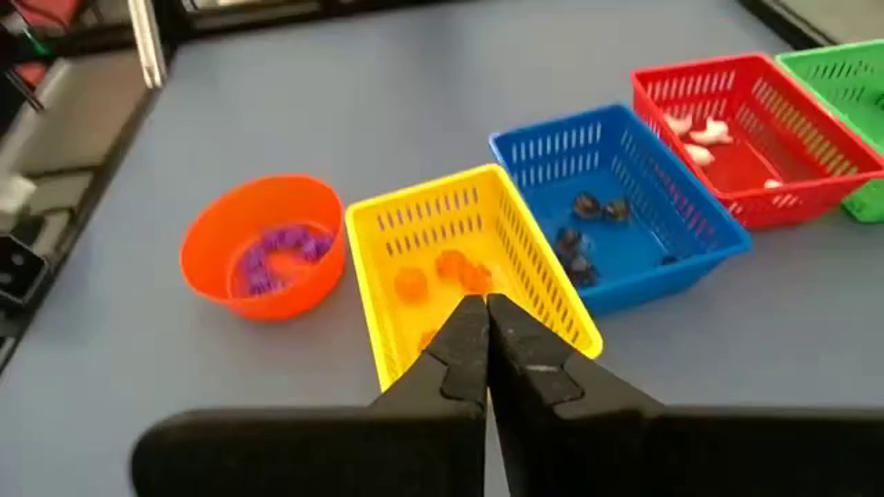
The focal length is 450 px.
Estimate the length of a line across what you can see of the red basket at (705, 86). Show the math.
Actual size ≈ 15.4 cm
Opposite edges: (685, 63), (830, 208)
Size in pixels = √((830 − 685)² + (208 − 63)²) = 205 px
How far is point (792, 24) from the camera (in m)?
0.46
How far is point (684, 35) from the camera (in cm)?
49.8
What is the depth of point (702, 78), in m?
0.37
